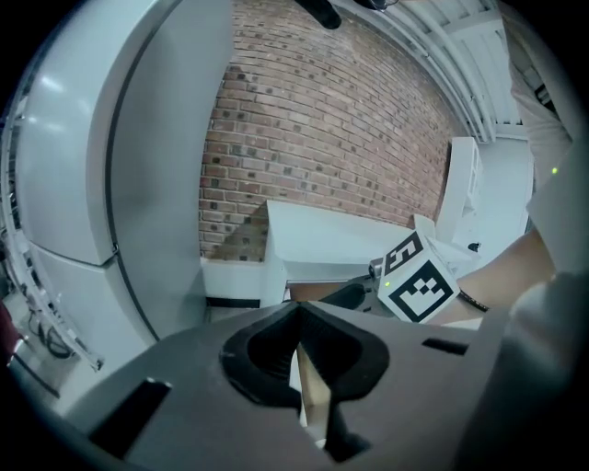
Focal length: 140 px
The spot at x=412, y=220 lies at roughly 1.100 m from the camera.
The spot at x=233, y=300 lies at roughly 0.858 m from the camera.
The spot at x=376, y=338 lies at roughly 0.052 m from the camera.
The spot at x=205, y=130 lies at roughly 0.457 m from the camera.
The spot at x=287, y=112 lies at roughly 0.588 m from the camera.
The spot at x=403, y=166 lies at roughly 0.880 m from the camera.
